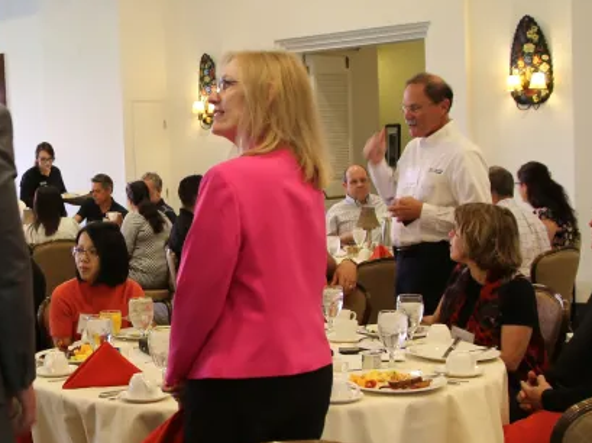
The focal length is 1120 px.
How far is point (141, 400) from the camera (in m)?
3.346
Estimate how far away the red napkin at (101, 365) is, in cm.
356.4
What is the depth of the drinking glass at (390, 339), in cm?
369.7
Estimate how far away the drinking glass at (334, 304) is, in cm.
418.4
